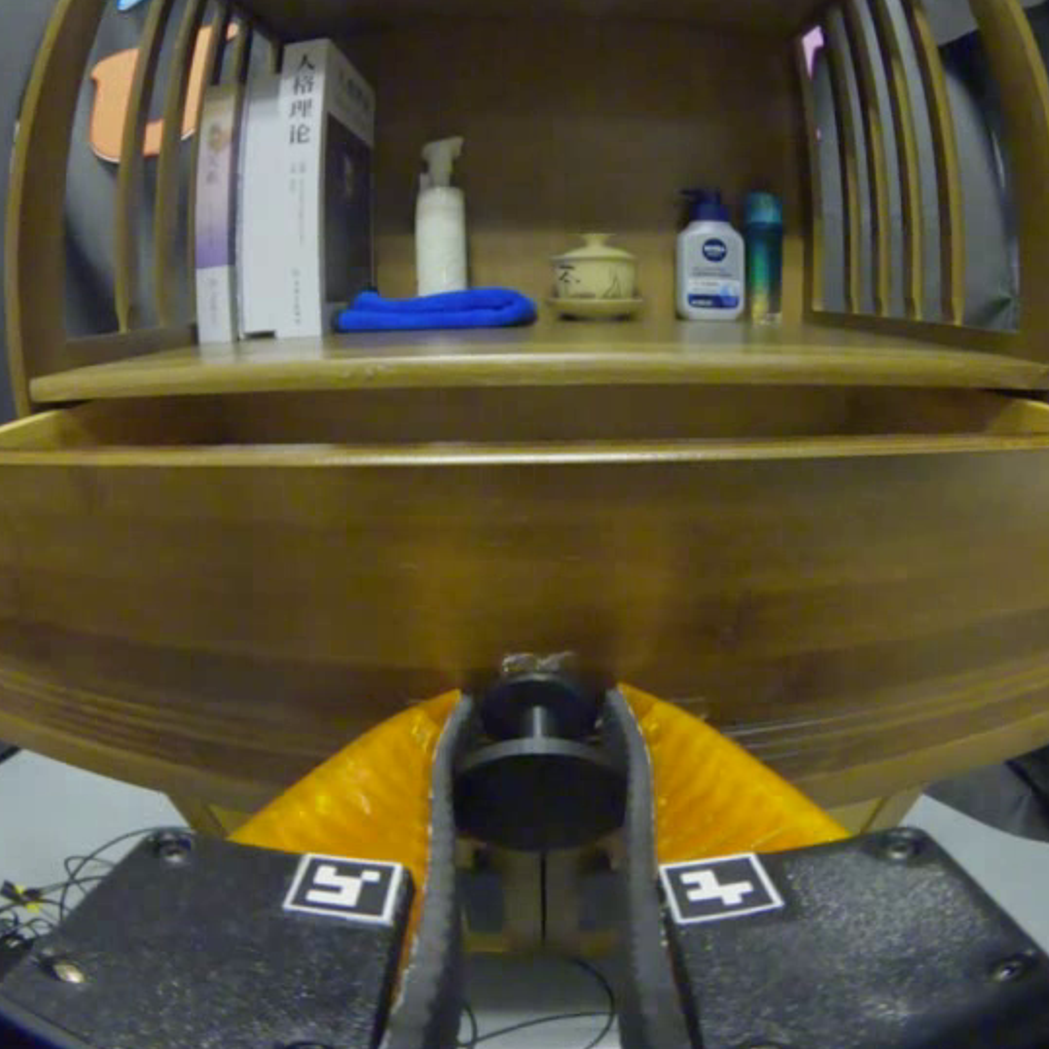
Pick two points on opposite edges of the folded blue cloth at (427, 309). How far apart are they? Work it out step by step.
Real size ≈ 14.1 cm
Endpoints: (340, 313), (533, 306)
Size in pixels = √((533 - 340)² + (313 - 306)²) = 193 px
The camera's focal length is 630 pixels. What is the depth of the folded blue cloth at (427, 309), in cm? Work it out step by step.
Depth = focal length · real size / size in pixels = 630 · 14.1 / 193 = 46.0 cm
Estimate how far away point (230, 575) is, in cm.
13.9
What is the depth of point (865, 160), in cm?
40.7
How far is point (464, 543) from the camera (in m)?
0.139
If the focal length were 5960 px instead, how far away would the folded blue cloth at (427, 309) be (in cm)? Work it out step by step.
Depth = focal length · real size / size in pixels = 5960 · 14.1 / 193 = 435.4 cm
